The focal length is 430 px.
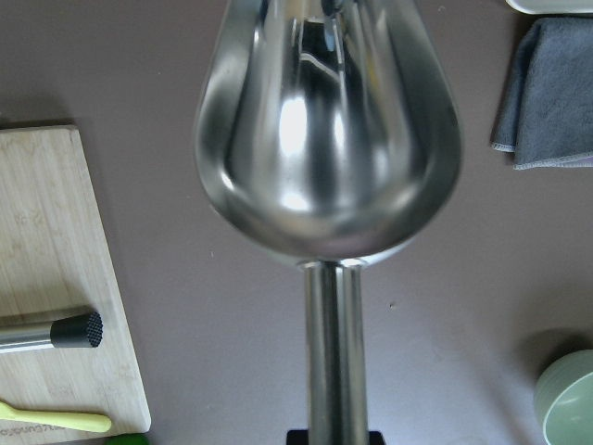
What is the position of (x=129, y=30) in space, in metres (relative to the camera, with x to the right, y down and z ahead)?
(-0.129, -0.146, 0.328)

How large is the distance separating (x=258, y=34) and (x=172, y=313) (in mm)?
372

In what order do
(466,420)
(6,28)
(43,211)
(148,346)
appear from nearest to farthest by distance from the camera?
(6,28)
(43,211)
(148,346)
(466,420)

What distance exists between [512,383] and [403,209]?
502mm

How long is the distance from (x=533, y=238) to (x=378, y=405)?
0.26m

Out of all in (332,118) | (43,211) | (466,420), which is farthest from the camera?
(466,420)

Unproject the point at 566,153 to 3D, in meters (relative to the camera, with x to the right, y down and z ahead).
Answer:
(0.244, -0.062, 0.388)

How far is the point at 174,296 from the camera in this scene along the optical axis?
42.0 centimetres

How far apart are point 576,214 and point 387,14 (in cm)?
42.3

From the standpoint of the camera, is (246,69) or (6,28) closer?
(246,69)

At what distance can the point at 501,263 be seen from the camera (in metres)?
0.44

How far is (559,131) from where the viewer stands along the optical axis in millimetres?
383

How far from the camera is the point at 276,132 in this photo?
4.08 inches

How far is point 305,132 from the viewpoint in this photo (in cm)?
10.2

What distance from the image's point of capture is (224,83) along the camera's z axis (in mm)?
111

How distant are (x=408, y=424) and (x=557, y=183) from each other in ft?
1.06

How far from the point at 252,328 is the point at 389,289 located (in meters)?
0.15

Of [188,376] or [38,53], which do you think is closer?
[38,53]

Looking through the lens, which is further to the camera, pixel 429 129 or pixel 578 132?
pixel 578 132

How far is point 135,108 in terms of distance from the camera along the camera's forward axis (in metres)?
0.35

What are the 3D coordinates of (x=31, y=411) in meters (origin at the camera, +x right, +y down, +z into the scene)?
(-0.270, 0.193, 0.432)

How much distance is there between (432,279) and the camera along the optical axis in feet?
1.45

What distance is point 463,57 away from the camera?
1.182ft
